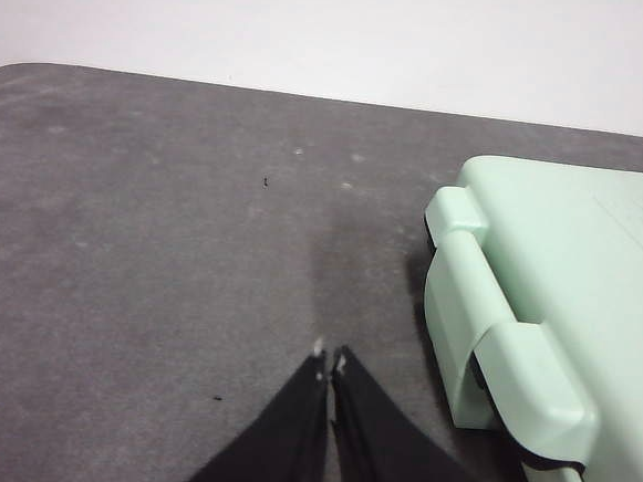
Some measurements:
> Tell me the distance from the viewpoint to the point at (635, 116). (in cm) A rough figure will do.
73 centimetres
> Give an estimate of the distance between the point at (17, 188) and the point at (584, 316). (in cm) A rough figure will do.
40 centimetres
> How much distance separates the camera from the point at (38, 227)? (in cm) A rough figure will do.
35 centimetres
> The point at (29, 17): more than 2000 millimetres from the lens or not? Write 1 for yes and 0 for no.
0
